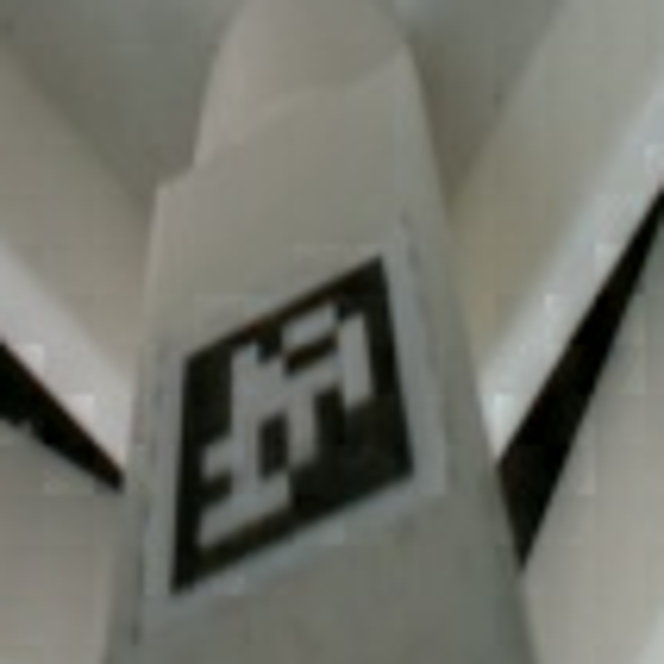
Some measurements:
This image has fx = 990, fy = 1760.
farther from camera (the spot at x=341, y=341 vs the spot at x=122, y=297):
the spot at x=122, y=297
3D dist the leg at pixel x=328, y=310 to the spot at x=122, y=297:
5.1 centimetres
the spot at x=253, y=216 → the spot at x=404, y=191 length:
1.7 centimetres
